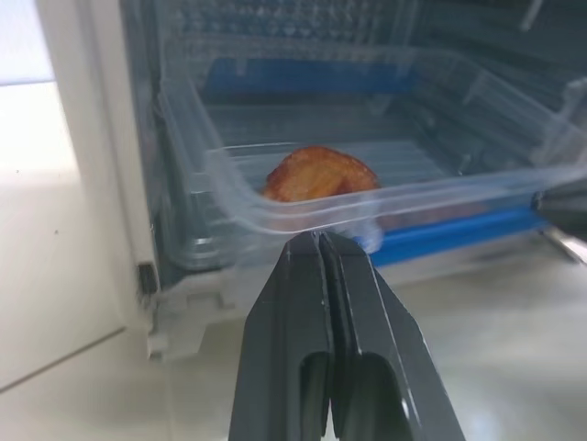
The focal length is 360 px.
How far away does the point at (125, 249) sit from the point where this was shot? Answer in a sentence.
Answer:
The point at (125, 249) sits about 12.9cm away.
Is the point at (27, 378) farther from the camera than the food container near (367, 183), or is it the other way around? Tell me briefly.
Answer:
Probably the food container near (367, 183).
Tell me how far it is between the food container near (367, 183) and the point at (335, 321). Tell me briefly.
Answer:
Just about 17.9cm.
Check whether the point at (335, 321) lies at a greater depth than the point at (105, 73).
Answer:
No
Can you tell me which is farther away, the point at (410, 366) or the point at (116, 33)? Answer in a sentence.
Answer:
I'd go with the point at (116, 33).
